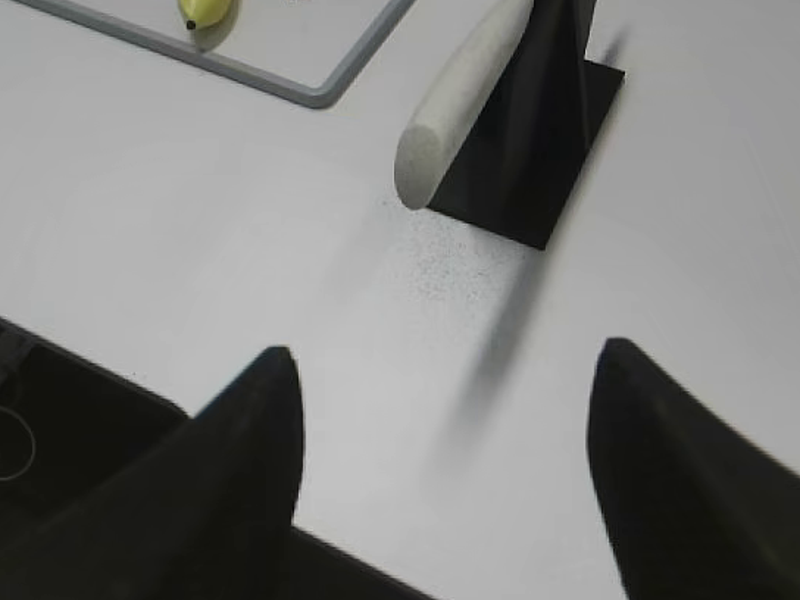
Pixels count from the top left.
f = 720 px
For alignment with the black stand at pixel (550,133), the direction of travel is right.
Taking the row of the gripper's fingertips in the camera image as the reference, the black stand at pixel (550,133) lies above it.
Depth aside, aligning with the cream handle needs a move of 1.0 centimetres right and 1.8 centimetres up.
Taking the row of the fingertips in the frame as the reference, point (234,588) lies below it.
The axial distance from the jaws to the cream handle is 17.9 centimetres.
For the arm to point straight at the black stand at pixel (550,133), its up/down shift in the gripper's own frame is 4.0 centimetres down.
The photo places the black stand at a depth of 42.8 centimetres.
